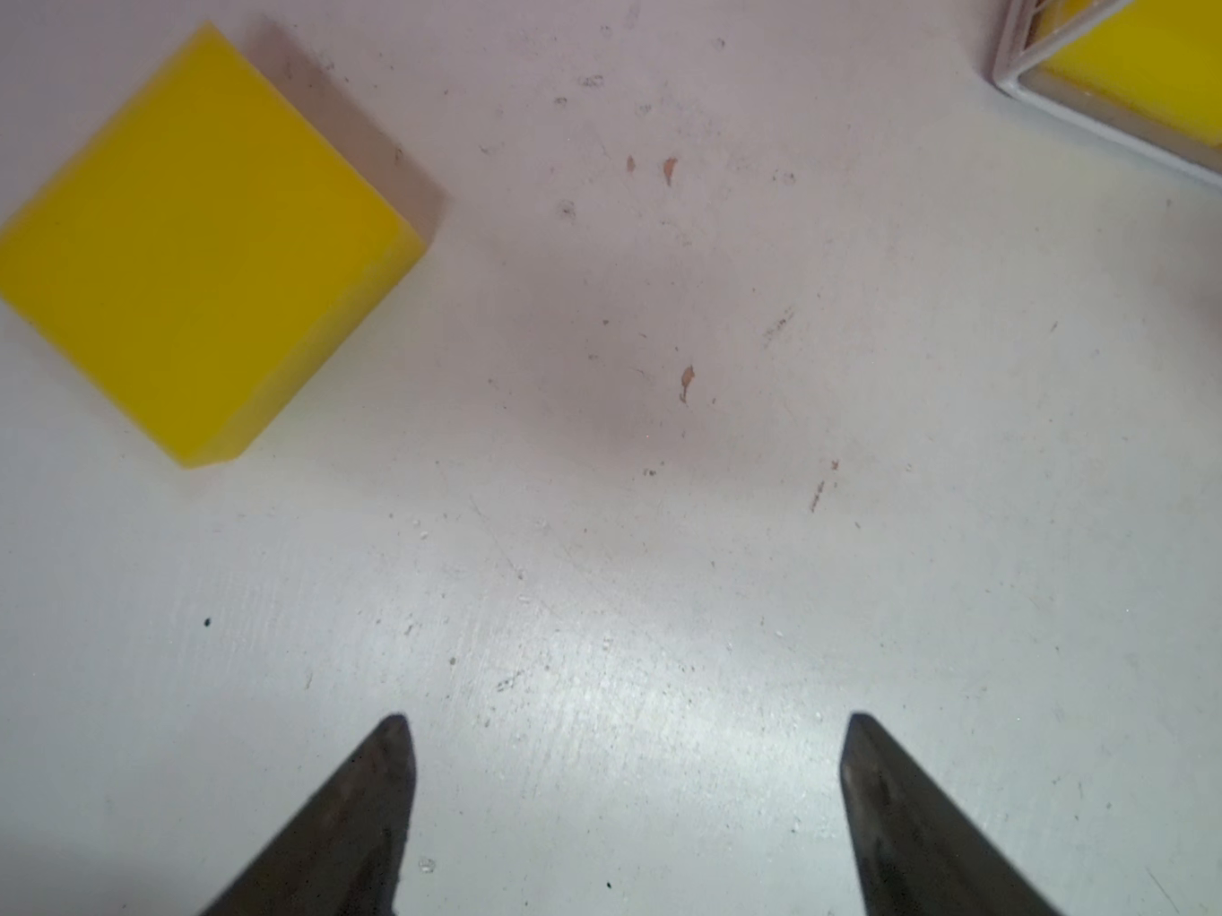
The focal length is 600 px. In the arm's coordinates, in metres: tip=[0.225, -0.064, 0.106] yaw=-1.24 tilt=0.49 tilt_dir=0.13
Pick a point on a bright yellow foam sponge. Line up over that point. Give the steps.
Bright yellow foam sponge: at (204, 251)
Where the gripper would land: (588, 584)
Error right in the picture ~ -0.101 m
Error up in the picture ~ 0.092 m
Picture right, in the arm's axes = (cos(yaw), sin(yaw)) = (cos(-1.24), sin(-1.24)) = (0.325, -0.946)
Picture up, in the arm's axes = (-sin(yaw), cos(yaw)) = (0.946, 0.325)
Move = error right * picture right + error up * picture up = -0.101 * (0.325, -0.946) + 0.092 * (0.946, 0.325) = (0.054, 0.125) m
Goal = tip + move = (0.225, -0.064) + (0.054, 0.125) = (0.279, 0.061) m
Length of the move = sqrt(0.054**2 + 0.125**2) = 0.136 m
Lined up already (within 0.02 m)? 0.136 >= 0.02, so no
